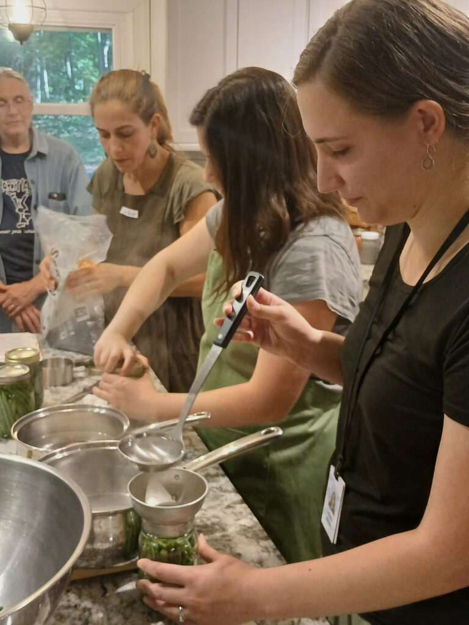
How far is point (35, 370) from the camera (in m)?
1.219
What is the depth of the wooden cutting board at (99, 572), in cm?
80.7
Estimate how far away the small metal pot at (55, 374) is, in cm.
147.9
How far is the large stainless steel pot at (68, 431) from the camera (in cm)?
113.4
